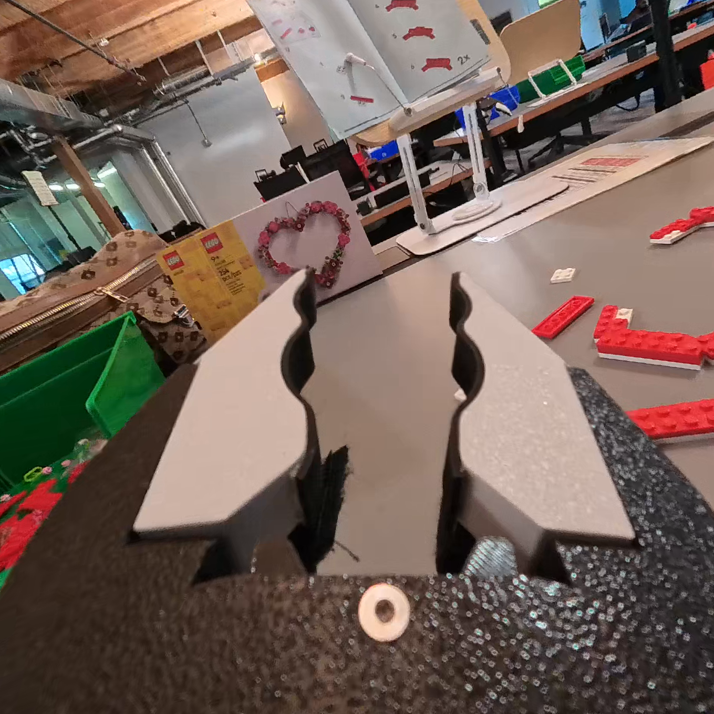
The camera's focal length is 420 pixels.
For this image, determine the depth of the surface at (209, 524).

6.7 cm or so.

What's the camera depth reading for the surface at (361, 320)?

About 44.4 cm.

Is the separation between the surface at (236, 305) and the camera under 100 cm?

Yep.

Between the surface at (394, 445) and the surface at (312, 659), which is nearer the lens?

Closer: the surface at (312, 659)

